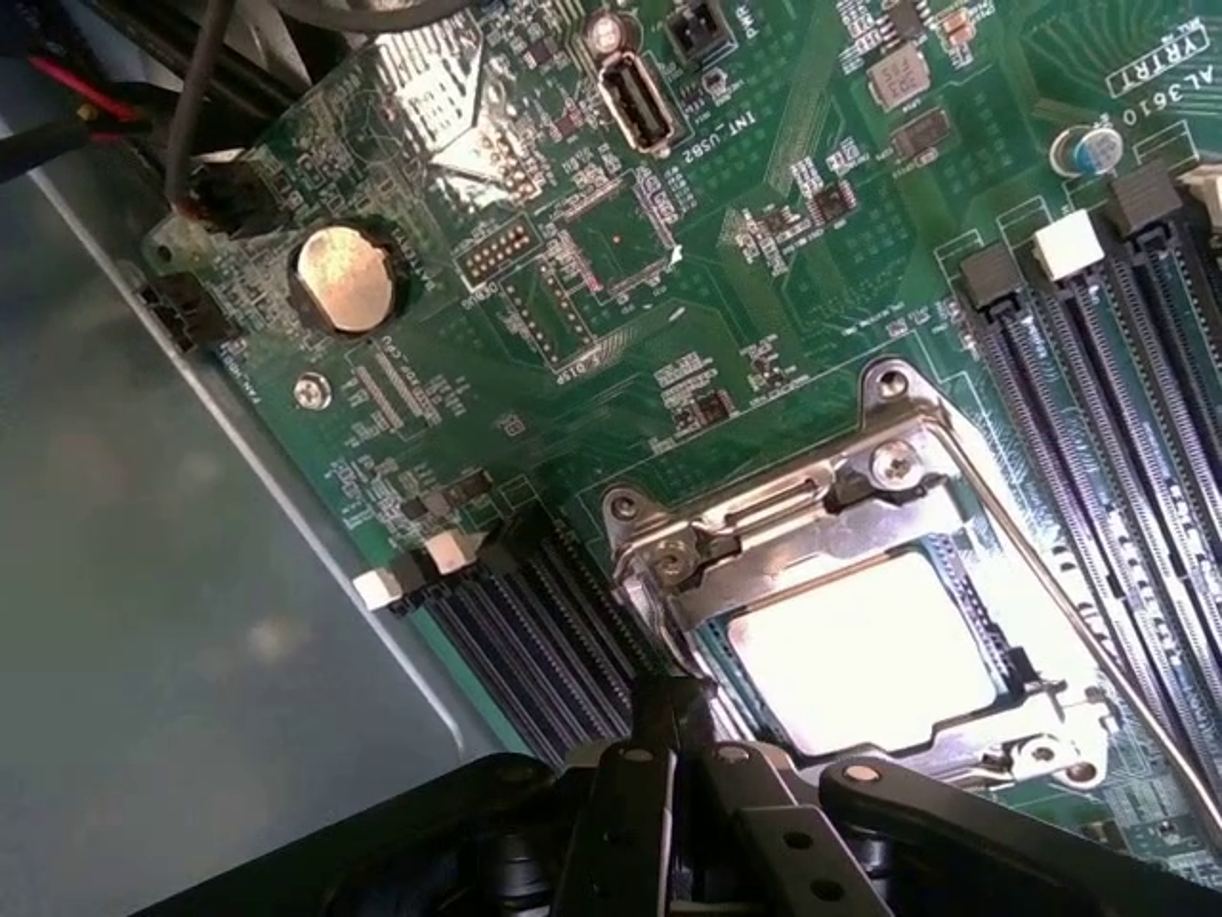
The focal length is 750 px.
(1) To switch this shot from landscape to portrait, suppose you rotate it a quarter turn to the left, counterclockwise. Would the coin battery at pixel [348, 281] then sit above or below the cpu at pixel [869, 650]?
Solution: below
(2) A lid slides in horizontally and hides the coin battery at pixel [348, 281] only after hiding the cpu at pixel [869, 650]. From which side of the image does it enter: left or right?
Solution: right
